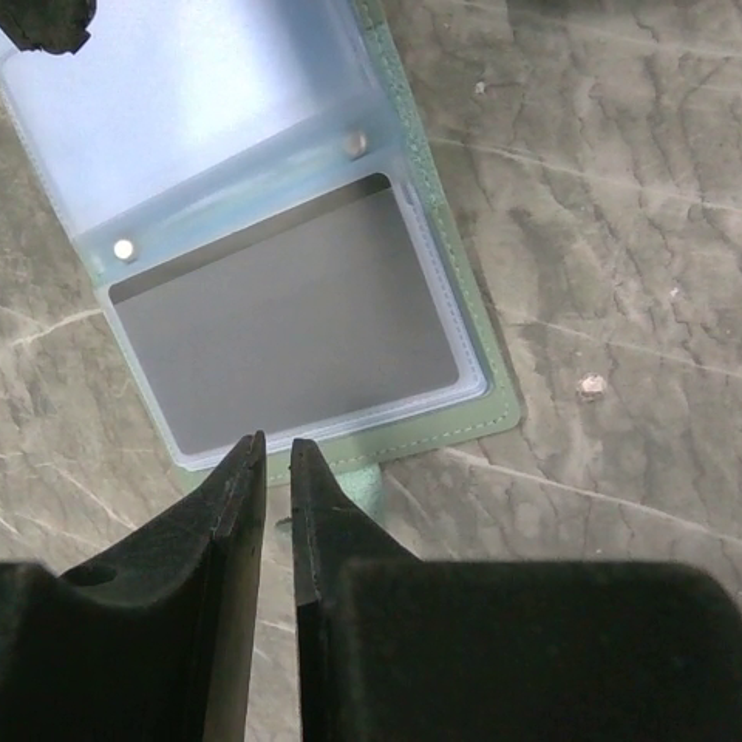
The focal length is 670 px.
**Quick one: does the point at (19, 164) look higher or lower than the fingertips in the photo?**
higher

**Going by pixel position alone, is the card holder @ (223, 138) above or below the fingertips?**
above

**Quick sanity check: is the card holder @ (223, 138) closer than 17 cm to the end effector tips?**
yes

